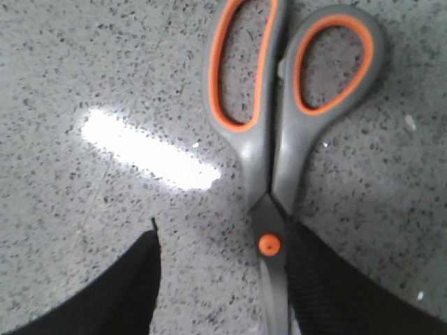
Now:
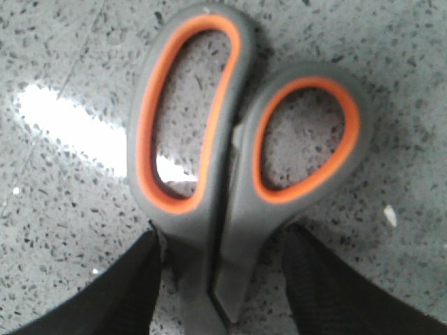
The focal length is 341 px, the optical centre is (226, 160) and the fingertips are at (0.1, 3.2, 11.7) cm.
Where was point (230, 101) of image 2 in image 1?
[273, 41]
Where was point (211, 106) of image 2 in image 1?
[260, 51]
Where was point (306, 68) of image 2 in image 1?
[329, 11]
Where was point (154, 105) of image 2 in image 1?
[219, 54]
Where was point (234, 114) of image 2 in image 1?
[277, 52]
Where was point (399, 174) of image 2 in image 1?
[414, 87]
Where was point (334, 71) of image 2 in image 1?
[350, 10]
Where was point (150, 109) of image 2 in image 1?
[217, 57]
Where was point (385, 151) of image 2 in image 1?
[401, 70]
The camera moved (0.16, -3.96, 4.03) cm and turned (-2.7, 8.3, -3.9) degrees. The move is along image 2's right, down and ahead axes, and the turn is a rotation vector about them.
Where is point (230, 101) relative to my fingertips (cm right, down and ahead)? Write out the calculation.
Same point in image 1: (273, 41)
Lens distortion: small
Without the rotation = (273, 41) rotated by (2.7, -8.3, 3.9) degrees = (232, 26)
Parallax in y = 26 - 101 = -75 px
Pixels from centre = 26 - 160 = -134 px
Depth = (focal length * move down - pixels from centre * move ahead) / parallax = (341 * (-3.96) - (-134) * 4.03) / (-75) = (-1350.36 - (-540.02)) / (-75) = -810.34 / (-75) = 10.8 cm
Right of the camera = (x - centre x) * depth / focal length = (230 - 226) * 10.8 / 341 = 0.1 cm
Down from the camera = (y - centre y) * depth / focal length = (101 - 160) * 10.8 / 341 = -1.9 cm
From the fingertips = (right, down, depth) - fingertips = (0.1, -1.9, 10.8) - (0.1, 3.2, 11.7) = (0.0, -5.1, -0.9) cm
If I closed now, would that point be between the fingertips? no
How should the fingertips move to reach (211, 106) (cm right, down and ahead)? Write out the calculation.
Same point in image 1: (260, 51)
Lens distortion: small
Without the rotation = (260, 51) rotated by (2.7, -8.3, 3.9) degrees = (219, 35)
Parallax in y = 35 - 106 = -71 px
Pixels from centre = 35 - 160 = -125 px
Depth = (focal length * move down - pixels from centre * move ahead) / parallax = (341 * (-3.96) - (-125) * 4.03) / (-71) = (-1350.36 - (-503.75)) / (-71) = -846.61 / (-71) = 11.9 cm
Right of the camera = (x - centre x) * depth / focal length = (211 - 226) * 11.9 / 341 = -0.5 cm
Down from the camera = (y - centre y) * depth / focal length = (106 - 160) * 11.9 / 341 = -1.9 cm
From the fingertips = (right, down, depth) - fingertips = (-0.5, -1.9, 11.9) - (0.1, 3.2, 11.7) = (-0.6, -5.1, 0.2) cm
If I closed now, would that point be between the fingertips? no
